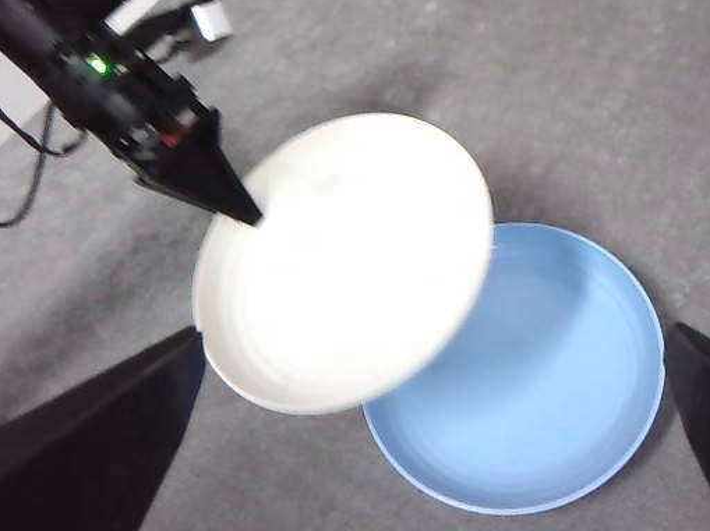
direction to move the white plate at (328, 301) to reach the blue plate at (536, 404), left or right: right
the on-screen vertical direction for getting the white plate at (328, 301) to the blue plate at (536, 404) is down
